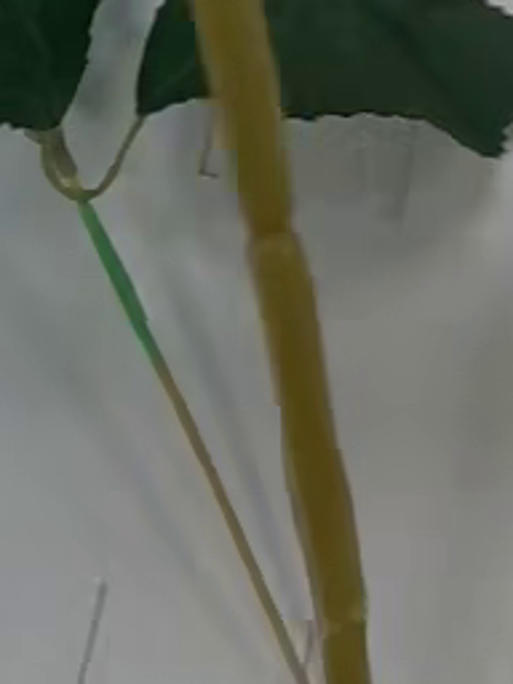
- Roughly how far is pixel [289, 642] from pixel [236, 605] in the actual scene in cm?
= 1.6
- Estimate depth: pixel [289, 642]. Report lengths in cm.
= 25.7
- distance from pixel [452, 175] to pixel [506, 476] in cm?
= 8.0
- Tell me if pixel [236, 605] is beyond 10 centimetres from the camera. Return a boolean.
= True
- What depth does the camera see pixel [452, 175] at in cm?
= 27.3
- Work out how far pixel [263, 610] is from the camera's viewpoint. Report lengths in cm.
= 26.0
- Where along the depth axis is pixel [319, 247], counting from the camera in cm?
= 27.2
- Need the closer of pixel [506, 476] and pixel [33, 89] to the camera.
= pixel [33, 89]
